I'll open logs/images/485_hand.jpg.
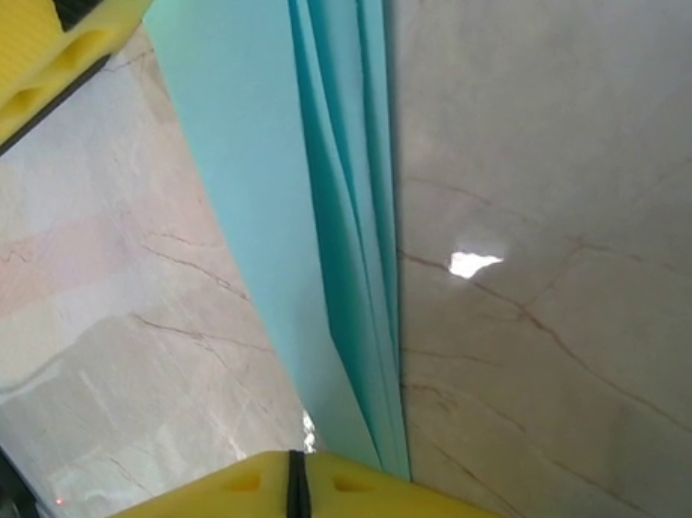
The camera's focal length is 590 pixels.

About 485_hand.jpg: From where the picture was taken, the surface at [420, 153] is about 0.060 meters away.
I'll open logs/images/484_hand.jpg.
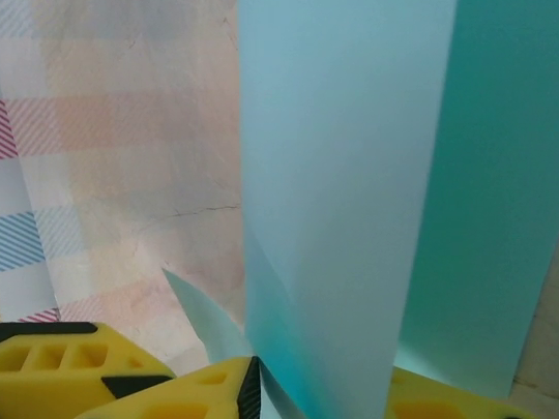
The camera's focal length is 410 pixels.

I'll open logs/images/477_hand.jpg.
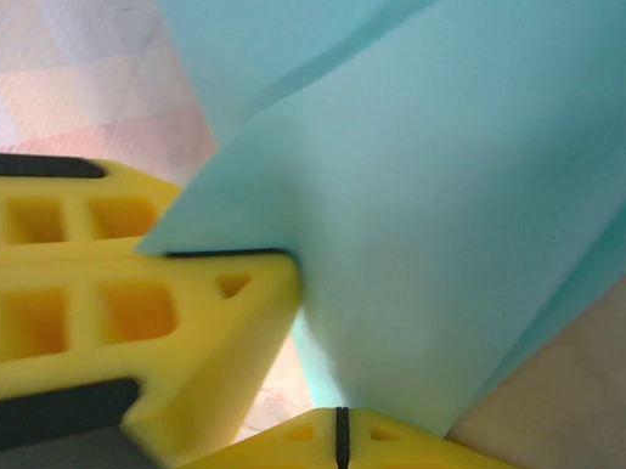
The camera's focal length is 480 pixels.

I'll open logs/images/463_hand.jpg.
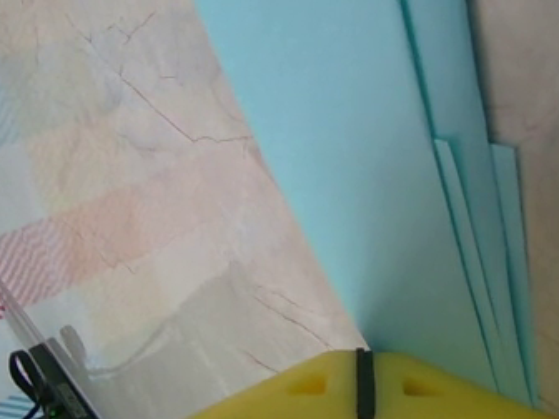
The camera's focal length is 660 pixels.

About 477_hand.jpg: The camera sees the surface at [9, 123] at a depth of 0.272 meters.
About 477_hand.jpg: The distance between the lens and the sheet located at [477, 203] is 0.056 meters.
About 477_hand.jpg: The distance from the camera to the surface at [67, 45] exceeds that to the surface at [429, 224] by 0.085 meters.
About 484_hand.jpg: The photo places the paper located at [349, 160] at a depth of 0.075 meters.
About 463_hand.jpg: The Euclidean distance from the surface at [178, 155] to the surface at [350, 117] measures 0.063 meters.
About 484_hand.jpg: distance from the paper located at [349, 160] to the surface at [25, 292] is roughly 0.754 meters
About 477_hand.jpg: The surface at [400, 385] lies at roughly 0.082 meters from the camera.
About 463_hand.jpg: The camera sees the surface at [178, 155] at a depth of 0.132 meters.
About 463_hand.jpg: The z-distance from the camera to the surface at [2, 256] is 0.515 meters.
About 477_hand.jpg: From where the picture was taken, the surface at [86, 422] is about 0.052 meters away.
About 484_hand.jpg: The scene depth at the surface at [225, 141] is 0.145 meters.
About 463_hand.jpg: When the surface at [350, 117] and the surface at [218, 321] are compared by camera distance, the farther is the surface at [218, 321].
